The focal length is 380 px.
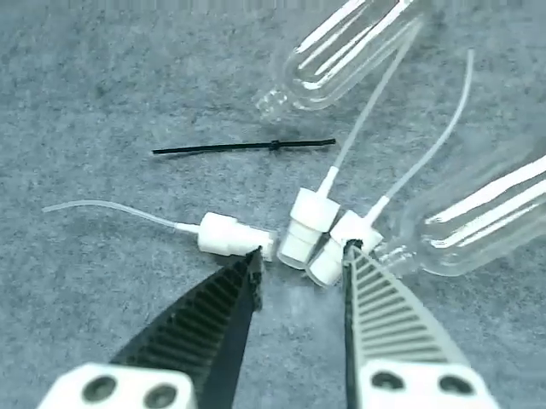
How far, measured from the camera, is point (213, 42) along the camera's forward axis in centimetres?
23.0

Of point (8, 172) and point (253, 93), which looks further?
point (8, 172)

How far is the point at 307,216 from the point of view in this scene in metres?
0.199

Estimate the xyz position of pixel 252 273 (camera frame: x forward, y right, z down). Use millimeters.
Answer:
(126, -7, 23)

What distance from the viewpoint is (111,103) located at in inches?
9.65

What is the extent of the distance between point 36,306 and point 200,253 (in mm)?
123

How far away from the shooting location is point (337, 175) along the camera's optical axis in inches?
8.40

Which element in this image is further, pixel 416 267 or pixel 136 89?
pixel 136 89

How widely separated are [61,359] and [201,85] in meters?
0.199

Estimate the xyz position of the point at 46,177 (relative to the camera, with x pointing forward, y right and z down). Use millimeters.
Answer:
(255, -150, -17)

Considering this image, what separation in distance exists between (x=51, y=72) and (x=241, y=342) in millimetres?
234

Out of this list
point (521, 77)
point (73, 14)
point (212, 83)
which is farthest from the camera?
point (73, 14)

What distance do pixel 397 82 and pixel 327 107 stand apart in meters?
0.039

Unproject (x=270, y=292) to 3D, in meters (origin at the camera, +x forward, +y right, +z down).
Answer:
(0.222, -0.001, 0.051)

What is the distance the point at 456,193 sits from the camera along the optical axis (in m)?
0.200

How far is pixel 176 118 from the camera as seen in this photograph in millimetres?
235

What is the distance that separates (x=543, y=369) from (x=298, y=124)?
0.178 meters

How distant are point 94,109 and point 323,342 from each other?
0.202 meters

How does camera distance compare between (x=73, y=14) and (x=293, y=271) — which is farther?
(x=73, y=14)

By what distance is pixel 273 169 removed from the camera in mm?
222

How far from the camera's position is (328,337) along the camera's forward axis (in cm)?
21.5

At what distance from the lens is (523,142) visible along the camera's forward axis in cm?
19.4

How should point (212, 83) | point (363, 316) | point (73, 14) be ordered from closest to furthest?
point (363, 316)
point (212, 83)
point (73, 14)
